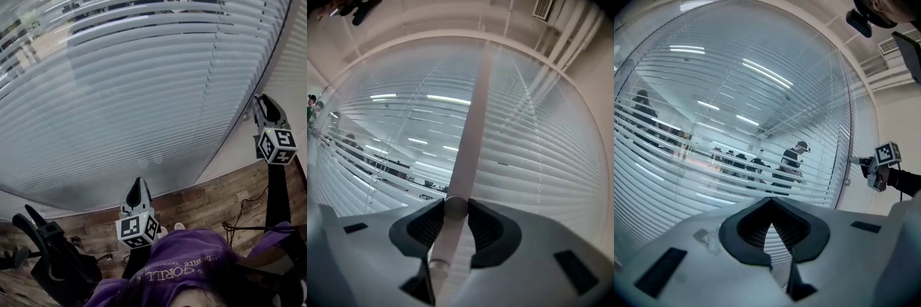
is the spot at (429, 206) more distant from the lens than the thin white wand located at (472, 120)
No
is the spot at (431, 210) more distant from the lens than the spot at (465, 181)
No
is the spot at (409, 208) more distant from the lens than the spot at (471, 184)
No
